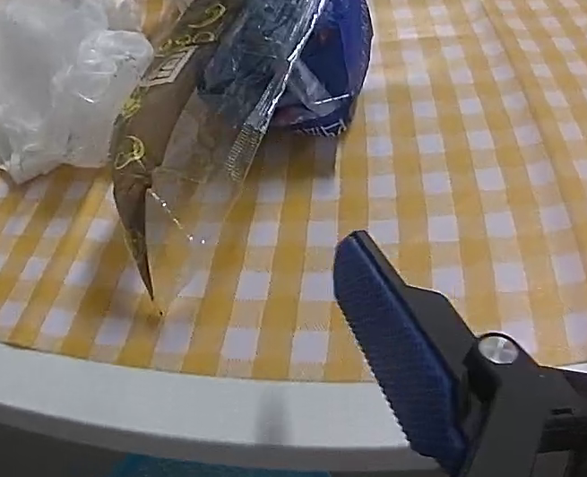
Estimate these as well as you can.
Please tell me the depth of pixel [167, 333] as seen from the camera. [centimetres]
17.7
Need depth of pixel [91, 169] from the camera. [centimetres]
23.6
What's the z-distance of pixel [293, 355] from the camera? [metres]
0.168
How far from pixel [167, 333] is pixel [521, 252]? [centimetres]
12.1
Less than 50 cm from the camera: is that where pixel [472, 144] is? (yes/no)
yes
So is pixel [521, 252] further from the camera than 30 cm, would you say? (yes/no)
no
